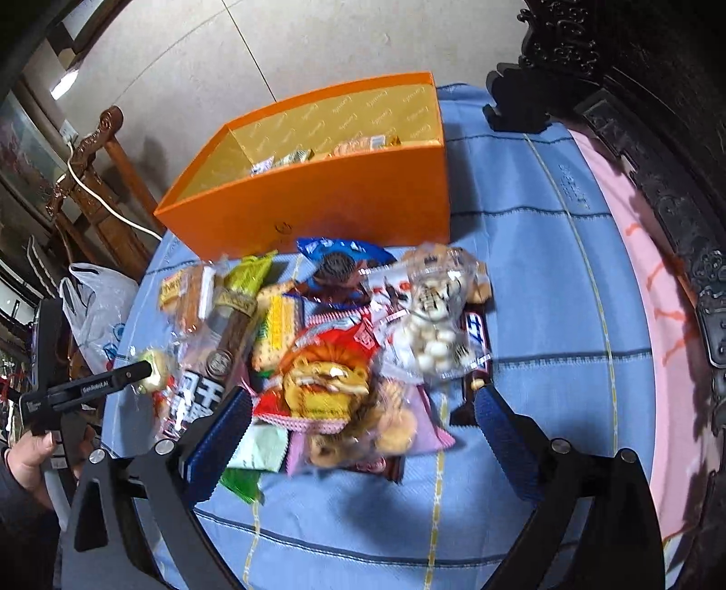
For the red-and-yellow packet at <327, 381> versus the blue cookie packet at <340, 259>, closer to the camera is the red-and-yellow packet.
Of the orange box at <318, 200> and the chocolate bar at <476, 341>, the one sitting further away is the orange box.
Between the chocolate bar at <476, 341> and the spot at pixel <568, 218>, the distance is 20.5 cm.
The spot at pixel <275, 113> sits 33.7 cm from the camera.
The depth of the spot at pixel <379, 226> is 25.5 cm.
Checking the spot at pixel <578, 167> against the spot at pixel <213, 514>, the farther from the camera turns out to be the spot at pixel <578, 167>.
